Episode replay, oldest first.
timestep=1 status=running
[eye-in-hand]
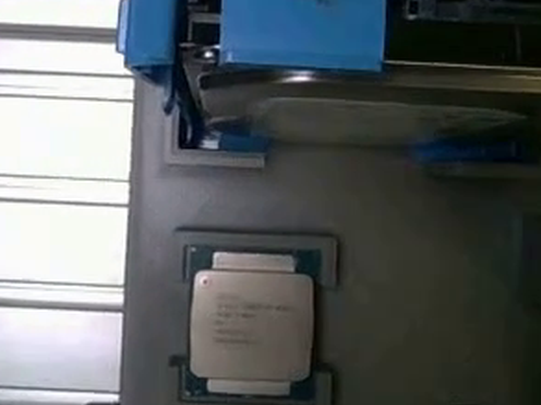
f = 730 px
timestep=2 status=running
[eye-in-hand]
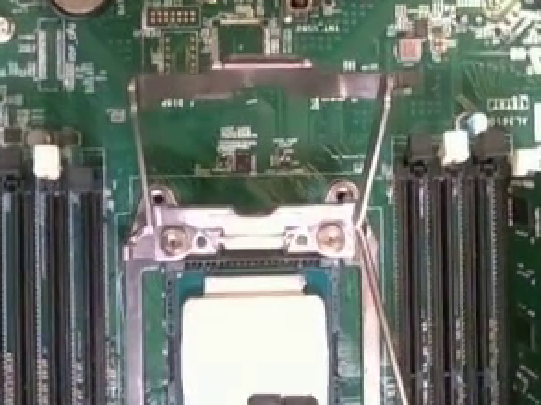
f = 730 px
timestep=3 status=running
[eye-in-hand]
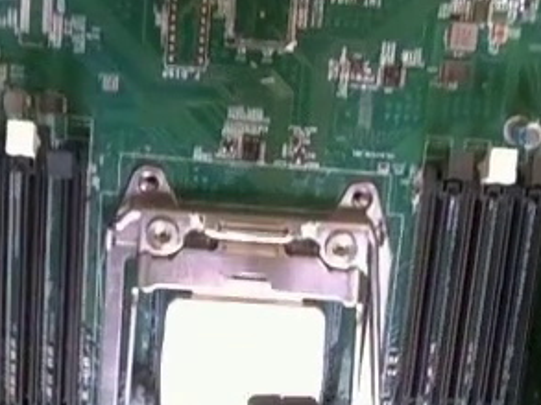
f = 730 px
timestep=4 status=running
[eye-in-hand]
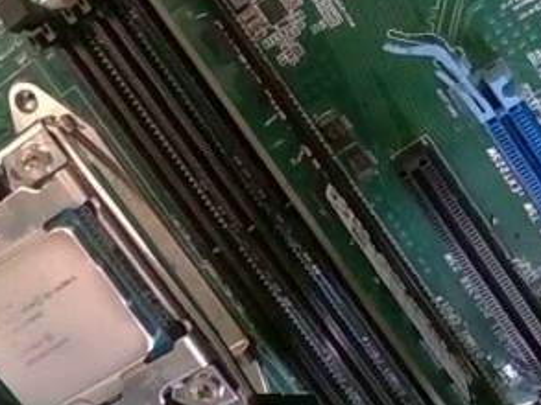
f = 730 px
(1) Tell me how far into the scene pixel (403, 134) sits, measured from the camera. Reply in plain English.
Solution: 16.2cm or so.
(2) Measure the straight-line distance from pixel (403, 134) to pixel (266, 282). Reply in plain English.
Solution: Looks like 4.8cm.
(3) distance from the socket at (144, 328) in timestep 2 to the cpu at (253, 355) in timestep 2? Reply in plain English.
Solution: Around 3.3cm.
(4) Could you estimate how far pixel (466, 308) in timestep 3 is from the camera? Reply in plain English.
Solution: The depth is 20.2cm.
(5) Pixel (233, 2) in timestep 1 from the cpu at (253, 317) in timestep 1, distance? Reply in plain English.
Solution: About 15.6cm.
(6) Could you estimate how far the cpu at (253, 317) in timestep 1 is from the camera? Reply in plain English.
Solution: Roughly 24.7cm.
